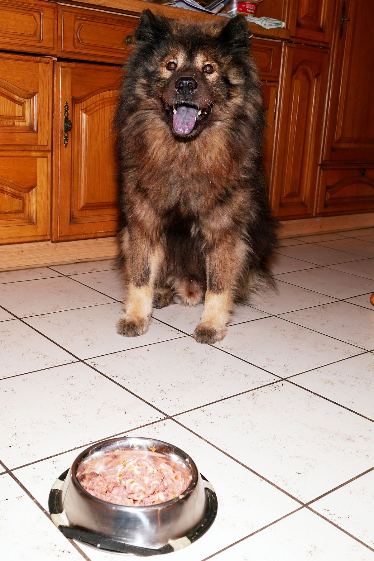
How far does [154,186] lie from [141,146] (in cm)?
18

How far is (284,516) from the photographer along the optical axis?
3.97 ft

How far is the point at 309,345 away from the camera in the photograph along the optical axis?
2213 mm

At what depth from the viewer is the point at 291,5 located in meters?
3.66

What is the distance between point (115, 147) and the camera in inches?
120

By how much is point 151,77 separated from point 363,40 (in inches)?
106

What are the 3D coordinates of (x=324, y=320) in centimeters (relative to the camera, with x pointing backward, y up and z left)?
(-251, -18, -63)

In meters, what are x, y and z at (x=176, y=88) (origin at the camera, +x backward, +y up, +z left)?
(-1.96, 0.69, 0.04)

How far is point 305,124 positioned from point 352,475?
309 centimetres

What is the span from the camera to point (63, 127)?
2.90m

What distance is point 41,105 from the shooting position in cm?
280

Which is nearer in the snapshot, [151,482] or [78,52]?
[151,482]

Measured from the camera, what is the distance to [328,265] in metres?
3.47

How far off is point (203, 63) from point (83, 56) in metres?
1.11

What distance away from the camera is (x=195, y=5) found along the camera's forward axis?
3230 mm

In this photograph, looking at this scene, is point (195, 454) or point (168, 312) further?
point (168, 312)

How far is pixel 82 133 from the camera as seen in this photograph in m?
2.98

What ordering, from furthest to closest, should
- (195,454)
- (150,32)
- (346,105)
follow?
(346,105), (150,32), (195,454)

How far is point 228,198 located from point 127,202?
0.42 meters

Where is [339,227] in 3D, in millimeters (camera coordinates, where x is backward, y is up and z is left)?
(-4523, 435, -1259)

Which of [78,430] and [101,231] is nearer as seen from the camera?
[78,430]

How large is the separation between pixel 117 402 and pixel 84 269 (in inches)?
60.7

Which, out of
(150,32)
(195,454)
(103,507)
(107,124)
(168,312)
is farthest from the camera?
(107,124)
